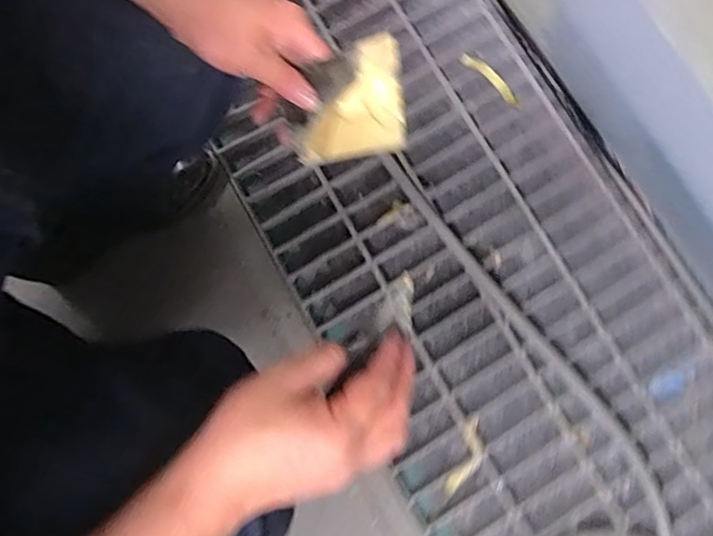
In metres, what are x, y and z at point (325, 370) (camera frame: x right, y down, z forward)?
(-0.016, 0.059, 0.332)

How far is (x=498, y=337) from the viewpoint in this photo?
69.4 centimetres

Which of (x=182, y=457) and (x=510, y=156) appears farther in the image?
(x=510, y=156)

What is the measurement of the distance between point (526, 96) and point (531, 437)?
458 millimetres

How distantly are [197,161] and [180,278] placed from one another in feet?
0.512

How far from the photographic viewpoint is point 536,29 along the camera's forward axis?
0.365 metres

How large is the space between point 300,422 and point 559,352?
458 mm

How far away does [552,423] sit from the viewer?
2.227ft

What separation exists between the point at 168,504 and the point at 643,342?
1.951ft

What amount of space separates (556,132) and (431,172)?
0.186m

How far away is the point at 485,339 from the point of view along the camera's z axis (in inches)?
27.49

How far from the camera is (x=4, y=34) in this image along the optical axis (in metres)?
0.379

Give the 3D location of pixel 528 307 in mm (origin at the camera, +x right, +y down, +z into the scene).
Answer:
(230, 53, 699)

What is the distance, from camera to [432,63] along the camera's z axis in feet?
2.390

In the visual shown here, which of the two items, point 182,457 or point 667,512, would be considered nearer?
point 182,457

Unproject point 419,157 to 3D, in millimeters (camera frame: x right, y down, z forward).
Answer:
(90, -156, 739)

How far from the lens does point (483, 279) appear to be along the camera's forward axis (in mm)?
692

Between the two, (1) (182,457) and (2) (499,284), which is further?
(2) (499,284)

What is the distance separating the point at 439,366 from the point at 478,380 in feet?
0.173

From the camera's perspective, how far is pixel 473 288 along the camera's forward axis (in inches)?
27.68

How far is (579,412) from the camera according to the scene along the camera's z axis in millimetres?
669
